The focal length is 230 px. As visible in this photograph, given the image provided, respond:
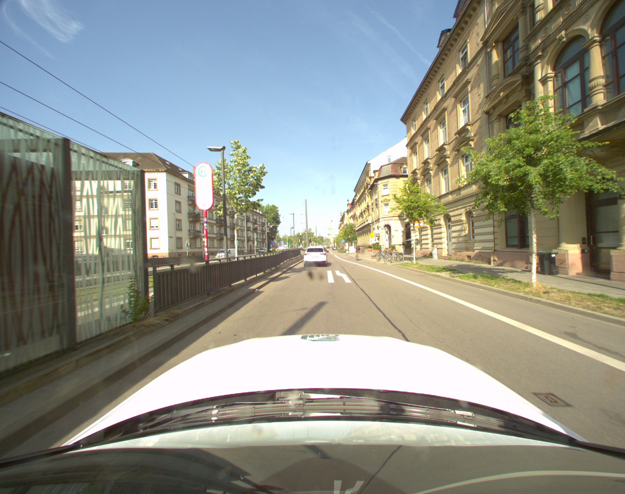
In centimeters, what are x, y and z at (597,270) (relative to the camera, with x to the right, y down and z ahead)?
(1041, 89, 866)

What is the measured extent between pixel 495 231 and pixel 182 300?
51.5 ft

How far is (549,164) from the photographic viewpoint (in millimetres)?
6161

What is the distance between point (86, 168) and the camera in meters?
3.23

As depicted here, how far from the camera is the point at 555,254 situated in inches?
362

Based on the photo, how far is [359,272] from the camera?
541 inches

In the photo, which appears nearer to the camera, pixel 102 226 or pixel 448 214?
pixel 102 226

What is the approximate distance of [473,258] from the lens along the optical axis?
607 inches

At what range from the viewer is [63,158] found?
3.01 meters

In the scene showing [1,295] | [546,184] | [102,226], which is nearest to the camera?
[1,295]

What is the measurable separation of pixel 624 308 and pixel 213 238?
57.0 metres

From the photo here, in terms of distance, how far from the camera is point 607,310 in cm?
494

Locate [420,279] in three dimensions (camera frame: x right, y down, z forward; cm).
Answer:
(478, 154, 1079)

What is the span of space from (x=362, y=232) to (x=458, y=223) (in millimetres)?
47304

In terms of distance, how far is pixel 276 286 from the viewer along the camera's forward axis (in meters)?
9.15

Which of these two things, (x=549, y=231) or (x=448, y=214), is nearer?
(x=549, y=231)

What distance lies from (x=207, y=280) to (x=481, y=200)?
30.1 feet

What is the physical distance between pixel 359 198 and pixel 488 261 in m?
53.7

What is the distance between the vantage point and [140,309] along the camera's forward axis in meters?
3.85

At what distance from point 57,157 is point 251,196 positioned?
23.2ft

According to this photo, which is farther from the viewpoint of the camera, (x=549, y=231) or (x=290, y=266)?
(x=290, y=266)

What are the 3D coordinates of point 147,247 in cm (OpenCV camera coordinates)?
(-309, 3, 427)

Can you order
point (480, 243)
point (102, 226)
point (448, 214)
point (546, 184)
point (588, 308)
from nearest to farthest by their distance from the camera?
point (102, 226), point (588, 308), point (546, 184), point (480, 243), point (448, 214)
